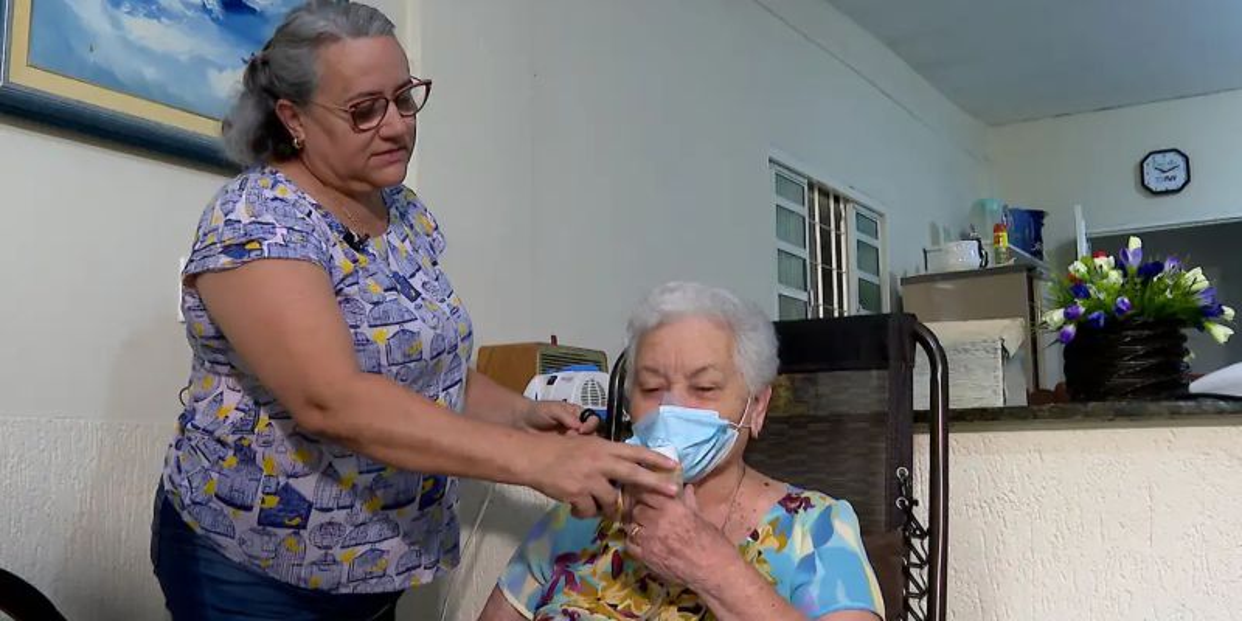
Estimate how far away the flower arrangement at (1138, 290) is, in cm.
166.6
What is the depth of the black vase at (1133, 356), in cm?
164.7
